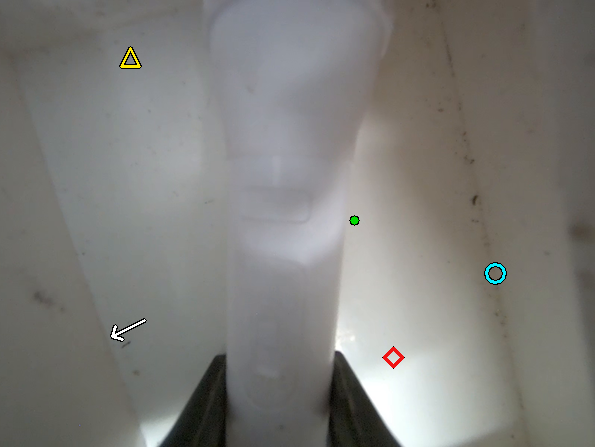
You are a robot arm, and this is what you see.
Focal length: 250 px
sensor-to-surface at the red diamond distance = 11.3 centimetres
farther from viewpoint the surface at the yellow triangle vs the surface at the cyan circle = the surface at the cyan circle
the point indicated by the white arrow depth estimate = 9.3 centimetres
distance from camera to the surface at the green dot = 10.3 centimetres
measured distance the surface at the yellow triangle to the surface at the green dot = 10.1 centimetres
